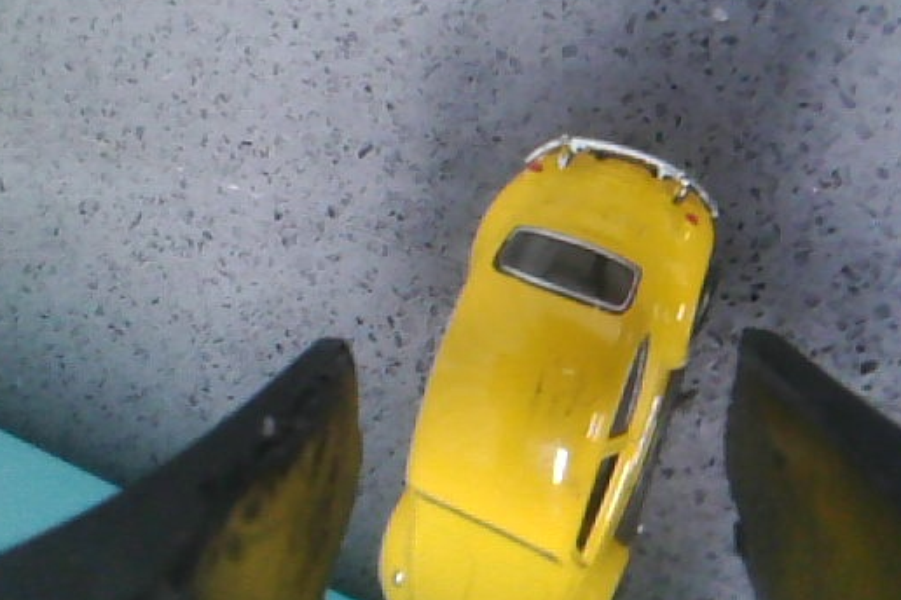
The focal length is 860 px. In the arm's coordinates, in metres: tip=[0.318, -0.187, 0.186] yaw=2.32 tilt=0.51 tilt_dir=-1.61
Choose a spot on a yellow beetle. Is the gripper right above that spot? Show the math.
Yellow beetle: pixel (582, 302)
Going straight down, the gripper lands at: (585, 397)
Error right in the picture: about -0.002 m
Error up in the picture: about 0.015 m
Picture right, in the arm's axes = (cos(yaw), sin(yaw)) = (cos(2.32), sin(2.32)) = (-0.681, 0.732)
Picture up, in the arm's axes = (-sin(yaw), cos(yaw)) = (-0.732, -0.681)
Move = error right * picture right + error up * picture up = -0.002 * (-0.681, 0.732) + 0.015 * (-0.732, -0.681) = (-0.010, -0.012) m
New position = tip + move = (0.318, -0.187) + (-0.010, -0.012) = (0.308, -0.199) m
Distance to move = sqrt((-0.010)^2 + (-0.012)^2) = 0.016 m
Lined up (within 0.02 m)? 0.016 < 0.02, so yes
